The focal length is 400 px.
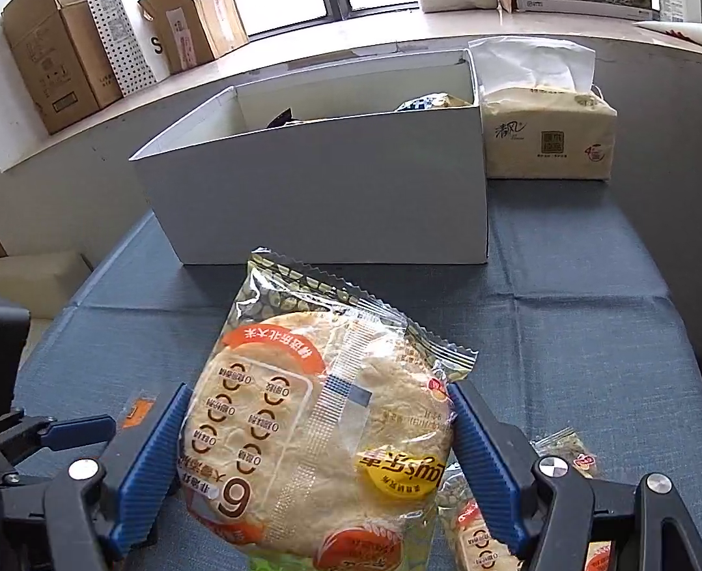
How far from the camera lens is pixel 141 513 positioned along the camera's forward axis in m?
0.068

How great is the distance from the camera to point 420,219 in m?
0.277

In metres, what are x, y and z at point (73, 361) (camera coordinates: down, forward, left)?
(0.071, 0.298, 0.251)

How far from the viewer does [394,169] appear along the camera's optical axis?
0.254 meters

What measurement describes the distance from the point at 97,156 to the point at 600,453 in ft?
2.586

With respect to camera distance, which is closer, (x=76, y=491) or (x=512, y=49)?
(x=76, y=491)

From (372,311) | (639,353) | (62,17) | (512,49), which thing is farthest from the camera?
(62,17)

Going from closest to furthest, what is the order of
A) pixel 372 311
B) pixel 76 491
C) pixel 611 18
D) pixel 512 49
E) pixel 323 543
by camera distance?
pixel 76 491
pixel 323 543
pixel 372 311
pixel 512 49
pixel 611 18

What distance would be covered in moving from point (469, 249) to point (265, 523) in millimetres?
242

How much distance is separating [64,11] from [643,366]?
1.084 m

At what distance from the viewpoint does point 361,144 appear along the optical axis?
246mm

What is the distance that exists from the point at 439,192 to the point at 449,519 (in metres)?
0.196

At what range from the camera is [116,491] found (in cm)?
6.3

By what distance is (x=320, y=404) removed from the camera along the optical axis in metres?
0.097

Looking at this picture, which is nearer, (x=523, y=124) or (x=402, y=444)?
(x=402, y=444)

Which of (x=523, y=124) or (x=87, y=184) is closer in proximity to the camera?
(x=523, y=124)

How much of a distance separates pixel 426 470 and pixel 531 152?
0.340 m

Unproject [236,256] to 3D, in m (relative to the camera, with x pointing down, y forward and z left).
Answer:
(-0.026, 0.348, 0.103)

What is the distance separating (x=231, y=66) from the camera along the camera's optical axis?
0.552m

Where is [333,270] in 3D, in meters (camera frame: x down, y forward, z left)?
(-0.012, 0.319, 0.014)

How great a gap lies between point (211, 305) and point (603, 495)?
0.306 m

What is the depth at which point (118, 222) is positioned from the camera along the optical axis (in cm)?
69.0

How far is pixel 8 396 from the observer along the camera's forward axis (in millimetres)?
100
